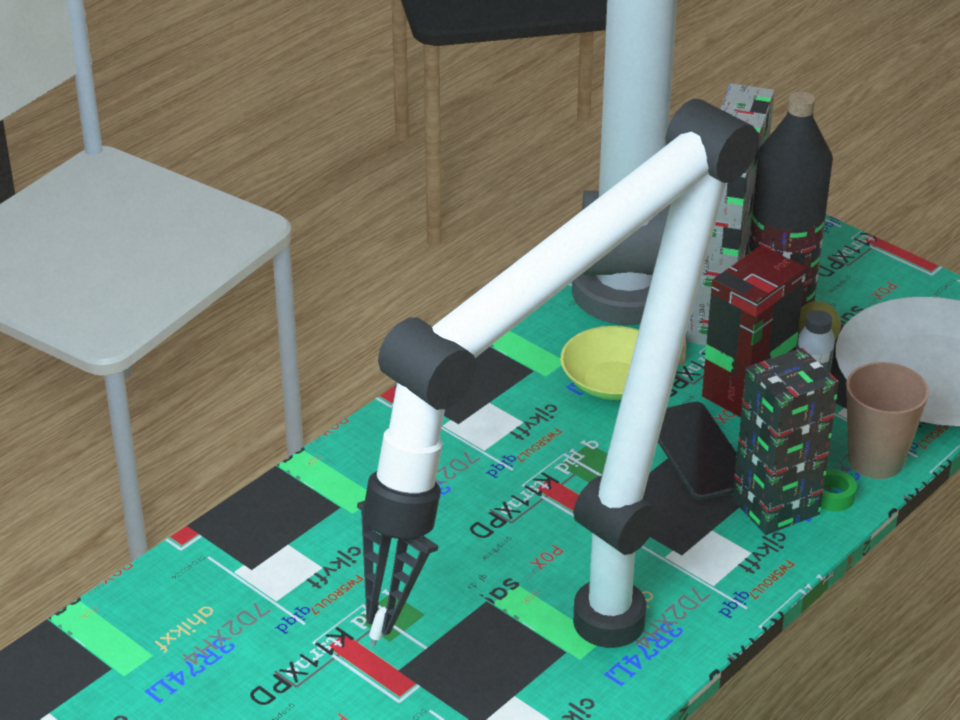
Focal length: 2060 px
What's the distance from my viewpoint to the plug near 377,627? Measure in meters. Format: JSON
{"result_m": 1.85}

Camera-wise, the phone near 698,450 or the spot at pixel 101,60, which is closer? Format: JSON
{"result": "phone near 698,450"}

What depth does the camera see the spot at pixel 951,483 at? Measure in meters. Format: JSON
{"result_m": 3.37}

